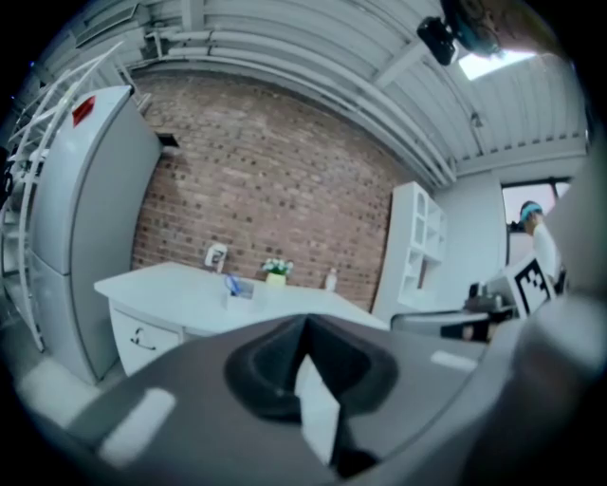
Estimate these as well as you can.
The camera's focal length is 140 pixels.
Let me know the depth of the surface at (304, 256). In cm, please.
Answer: The surface at (304, 256) appears at a camera distance of 107.0cm.
The surface at (285, 289) from the surface at (308, 241), distance in cm?
Answer: The direct distance between the surface at (285, 289) and the surface at (308, 241) works out to 39.9cm.
Along the optical axis, what's the offset from the surface at (308, 241) to the surface at (371, 219) in cm?
Answer: Along the viewing axis, the surface at (371, 219) lies beyond the surface at (308, 241) by 23.6cm.
i need the depth for the surface at (285, 289)
In cm, please.
Answer: Looking through the camera, the surface at (285, 289) is about 87.6cm away.
how far away is the surface at (198, 267) from the camera in this shot
In cm, please.
Answer: From the viewpoint of this photo, the surface at (198, 267) is 80.3cm away.
Camera-wise, the surface at (219, 308) or the surface at (344, 359), which is closer?
Answer: Between the surface at (219, 308) and the surface at (344, 359), the lens is nearest to the surface at (344, 359).
How far is the surface at (344, 359) to the surface at (198, 267) in cm?
Answer: Straight-line distance, the surface at (344, 359) to the surface at (198, 267): 103.3cm.
